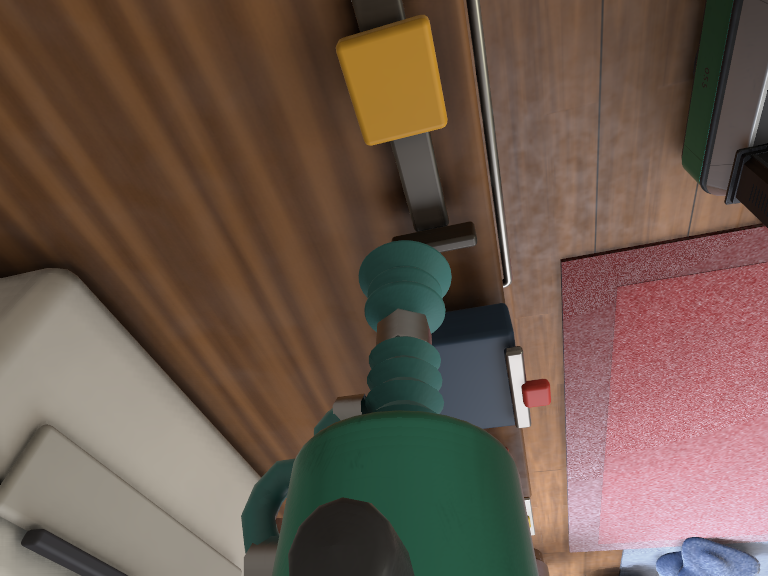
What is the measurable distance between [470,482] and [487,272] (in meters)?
0.322

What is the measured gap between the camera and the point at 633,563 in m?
3.267

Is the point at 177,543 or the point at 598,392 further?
the point at 598,392

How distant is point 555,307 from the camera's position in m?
1.695

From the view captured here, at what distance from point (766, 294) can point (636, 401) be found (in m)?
0.671

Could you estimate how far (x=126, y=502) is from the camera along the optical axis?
1.229 ft

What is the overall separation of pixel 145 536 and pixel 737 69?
4.197ft

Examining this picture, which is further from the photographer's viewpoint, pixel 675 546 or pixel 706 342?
pixel 675 546

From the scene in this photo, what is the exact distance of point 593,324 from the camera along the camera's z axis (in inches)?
67.73

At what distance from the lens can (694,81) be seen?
1110 mm

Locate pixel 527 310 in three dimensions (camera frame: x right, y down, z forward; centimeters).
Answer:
(53.0, 8.3, 171.1)

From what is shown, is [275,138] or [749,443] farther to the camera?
[749,443]

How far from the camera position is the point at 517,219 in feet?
4.769

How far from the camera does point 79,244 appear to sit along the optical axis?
372 millimetres

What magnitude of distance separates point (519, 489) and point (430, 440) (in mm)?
18

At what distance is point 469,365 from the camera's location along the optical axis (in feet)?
1.220

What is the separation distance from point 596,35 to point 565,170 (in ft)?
1.154

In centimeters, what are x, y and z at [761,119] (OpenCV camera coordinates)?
(79.7, -35.6, 97.7)

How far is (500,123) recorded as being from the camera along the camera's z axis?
4.118 ft

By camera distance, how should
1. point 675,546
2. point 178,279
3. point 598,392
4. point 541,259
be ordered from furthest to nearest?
point 675,546
point 598,392
point 541,259
point 178,279

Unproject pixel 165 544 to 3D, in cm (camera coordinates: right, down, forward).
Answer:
(-19.2, 22.6, 40.7)

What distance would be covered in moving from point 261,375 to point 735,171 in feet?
3.743

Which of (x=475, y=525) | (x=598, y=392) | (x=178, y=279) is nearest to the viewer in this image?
(x=475, y=525)
